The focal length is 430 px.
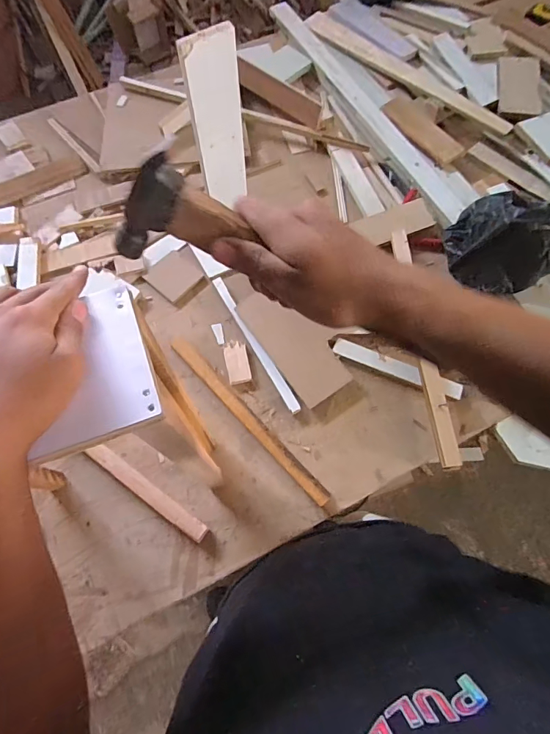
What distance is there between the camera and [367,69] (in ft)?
3.688

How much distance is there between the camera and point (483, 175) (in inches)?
39.81

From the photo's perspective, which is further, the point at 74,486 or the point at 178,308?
the point at 178,308

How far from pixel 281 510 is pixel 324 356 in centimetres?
29.3

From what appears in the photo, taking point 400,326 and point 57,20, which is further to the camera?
point 57,20

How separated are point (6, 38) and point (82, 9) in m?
0.390

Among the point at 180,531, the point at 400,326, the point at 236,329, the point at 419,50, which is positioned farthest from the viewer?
the point at 419,50

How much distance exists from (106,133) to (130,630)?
1.375 meters

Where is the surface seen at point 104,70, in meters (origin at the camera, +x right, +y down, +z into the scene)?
(-0.871, -1.512, 2.204)

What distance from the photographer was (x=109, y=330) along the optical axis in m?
0.338

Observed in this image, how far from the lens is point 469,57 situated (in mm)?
1116

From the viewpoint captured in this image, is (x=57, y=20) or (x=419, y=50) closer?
(x=419, y=50)

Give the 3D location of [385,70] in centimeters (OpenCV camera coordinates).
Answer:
(28.6, -77.0, 112.0)

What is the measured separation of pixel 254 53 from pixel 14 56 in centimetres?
162.0

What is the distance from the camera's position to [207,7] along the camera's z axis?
7.504ft

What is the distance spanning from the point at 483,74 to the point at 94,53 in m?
1.993

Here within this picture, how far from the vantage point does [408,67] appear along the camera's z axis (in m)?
1.114

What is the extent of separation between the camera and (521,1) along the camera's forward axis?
1167 millimetres

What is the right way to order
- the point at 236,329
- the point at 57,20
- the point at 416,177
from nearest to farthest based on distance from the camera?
the point at 236,329, the point at 416,177, the point at 57,20

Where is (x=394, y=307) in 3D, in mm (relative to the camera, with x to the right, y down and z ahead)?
(81, -40, 291)

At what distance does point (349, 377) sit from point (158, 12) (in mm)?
2191

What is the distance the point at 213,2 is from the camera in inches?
89.44

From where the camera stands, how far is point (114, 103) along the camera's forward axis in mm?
1081
